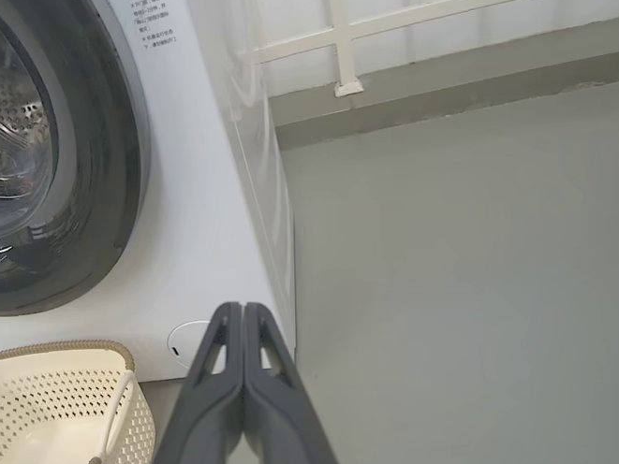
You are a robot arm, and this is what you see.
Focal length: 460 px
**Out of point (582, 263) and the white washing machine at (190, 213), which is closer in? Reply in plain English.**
The white washing machine at (190, 213), it seems.

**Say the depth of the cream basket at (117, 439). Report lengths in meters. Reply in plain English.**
Its depth is about 0.438 m.

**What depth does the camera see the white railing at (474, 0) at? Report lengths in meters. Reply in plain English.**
It's about 1.172 m away.

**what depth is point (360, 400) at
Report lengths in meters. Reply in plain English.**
Roughly 0.581 m from the viewpoint.

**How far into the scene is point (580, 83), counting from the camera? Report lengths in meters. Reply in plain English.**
The camera is 1.200 m from point (580, 83).

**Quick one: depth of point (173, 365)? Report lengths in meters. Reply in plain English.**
Looks like 0.606 m.

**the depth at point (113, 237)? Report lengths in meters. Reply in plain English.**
It's roughly 0.430 m from the lens.

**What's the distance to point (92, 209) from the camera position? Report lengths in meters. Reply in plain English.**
Roughly 0.416 m from the viewpoint.

